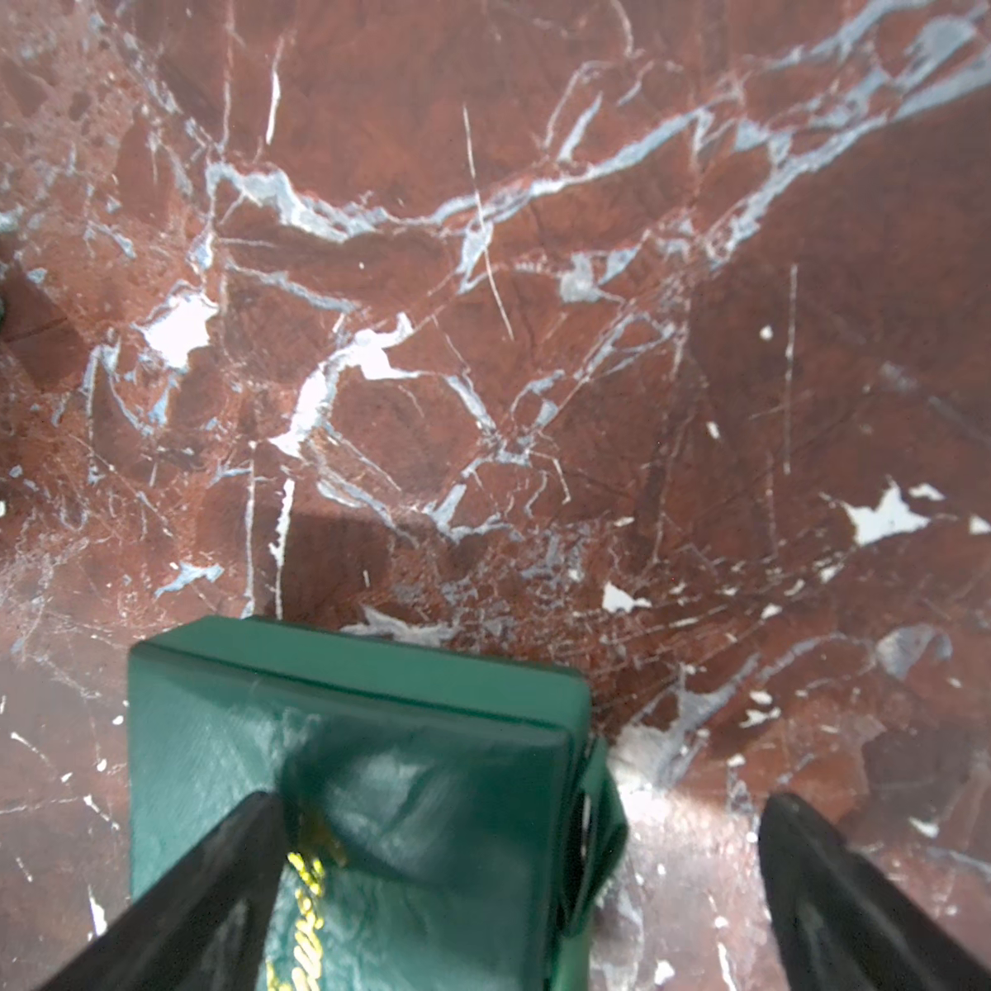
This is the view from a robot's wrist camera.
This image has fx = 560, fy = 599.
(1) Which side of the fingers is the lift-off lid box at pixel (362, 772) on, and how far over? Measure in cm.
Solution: It's 2.6 cm left.
